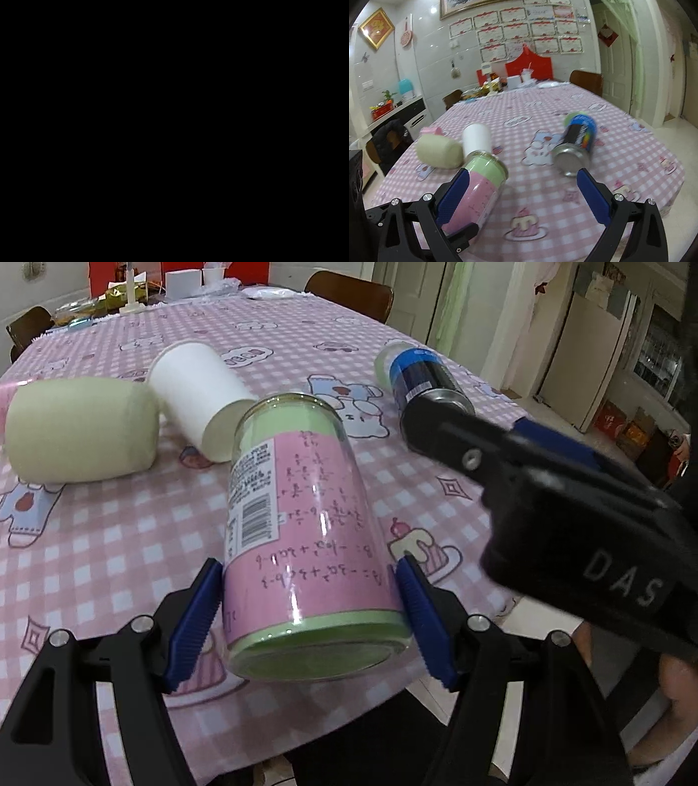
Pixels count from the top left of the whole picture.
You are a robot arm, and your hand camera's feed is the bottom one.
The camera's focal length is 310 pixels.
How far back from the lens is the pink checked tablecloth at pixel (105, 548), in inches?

6.1 inches from the camera.

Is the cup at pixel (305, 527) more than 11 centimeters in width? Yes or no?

No.

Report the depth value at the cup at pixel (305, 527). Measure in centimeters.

Roughly 10.0 centimeters from the viewpoint.

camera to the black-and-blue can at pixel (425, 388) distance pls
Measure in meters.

Looks like 0.223 meters.

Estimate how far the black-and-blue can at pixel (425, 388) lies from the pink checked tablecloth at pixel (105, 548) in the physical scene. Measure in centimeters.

Around 25.3 centimeters, point to point.

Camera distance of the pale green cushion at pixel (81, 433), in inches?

Around 5.9 inches.

